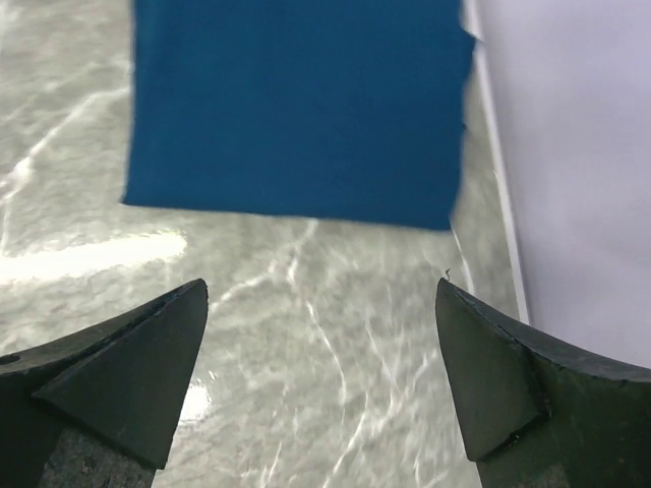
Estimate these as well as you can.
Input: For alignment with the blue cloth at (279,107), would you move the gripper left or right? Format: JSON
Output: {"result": "left"}
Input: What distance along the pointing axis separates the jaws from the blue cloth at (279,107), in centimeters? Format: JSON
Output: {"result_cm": 19.8}
